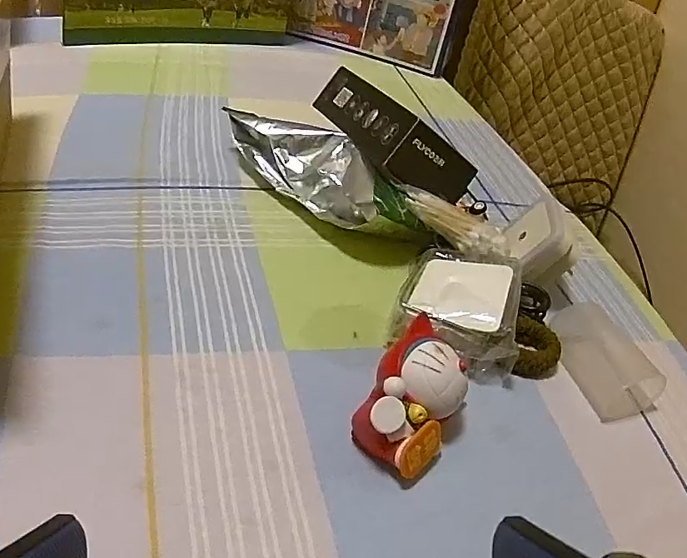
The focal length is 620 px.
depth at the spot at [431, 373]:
0.285m
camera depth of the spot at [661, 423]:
0.360m
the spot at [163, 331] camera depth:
0.328m
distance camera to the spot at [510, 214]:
0.533m
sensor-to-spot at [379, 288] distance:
0.403m
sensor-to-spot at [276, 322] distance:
0.355m
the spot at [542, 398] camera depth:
0.353m
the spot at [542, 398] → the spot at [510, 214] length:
0.222m
